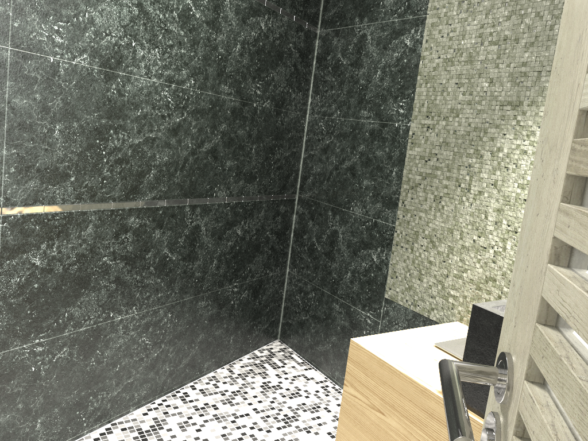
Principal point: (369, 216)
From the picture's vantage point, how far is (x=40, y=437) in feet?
6.81

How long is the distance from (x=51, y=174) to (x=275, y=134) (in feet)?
4.74

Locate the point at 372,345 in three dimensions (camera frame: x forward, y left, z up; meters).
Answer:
(1.93, -0.01, -0.50)

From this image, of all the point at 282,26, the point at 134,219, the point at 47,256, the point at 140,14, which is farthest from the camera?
the point at 282,26

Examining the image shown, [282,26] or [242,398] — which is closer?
[242,398]

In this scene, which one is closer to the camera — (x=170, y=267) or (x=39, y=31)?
(x=39, y=31)

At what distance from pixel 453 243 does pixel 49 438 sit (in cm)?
195

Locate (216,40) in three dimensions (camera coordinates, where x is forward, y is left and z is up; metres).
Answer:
(2.55, 0.77, 0.89)

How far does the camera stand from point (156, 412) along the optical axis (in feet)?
8.34

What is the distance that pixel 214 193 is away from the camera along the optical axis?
2.75 m

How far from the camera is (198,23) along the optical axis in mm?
2416

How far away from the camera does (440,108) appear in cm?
251

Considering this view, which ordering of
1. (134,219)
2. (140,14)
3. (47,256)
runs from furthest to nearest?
(134,219) → (140,14) → (47,256)

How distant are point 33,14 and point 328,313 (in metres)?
2.16

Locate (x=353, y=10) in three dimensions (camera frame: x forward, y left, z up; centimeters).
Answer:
(308, 10, 127)

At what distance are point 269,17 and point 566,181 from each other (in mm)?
2723

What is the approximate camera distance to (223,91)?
2662 millimetres

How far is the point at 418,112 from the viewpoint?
8.59 ft

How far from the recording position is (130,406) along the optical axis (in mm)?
2491

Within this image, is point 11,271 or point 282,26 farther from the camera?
point 282,26

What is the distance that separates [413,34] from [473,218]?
107 cm

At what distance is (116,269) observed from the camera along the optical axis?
2.26 metres

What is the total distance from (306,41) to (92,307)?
6.70 ft
